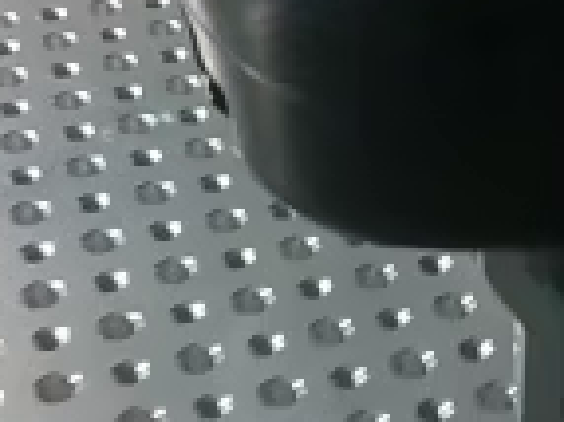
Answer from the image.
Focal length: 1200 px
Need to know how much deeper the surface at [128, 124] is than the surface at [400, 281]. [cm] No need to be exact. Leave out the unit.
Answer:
5
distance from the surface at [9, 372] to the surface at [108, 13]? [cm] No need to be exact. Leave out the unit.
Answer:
14
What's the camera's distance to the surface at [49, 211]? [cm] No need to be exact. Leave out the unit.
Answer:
30
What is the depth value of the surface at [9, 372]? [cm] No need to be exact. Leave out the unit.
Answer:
26
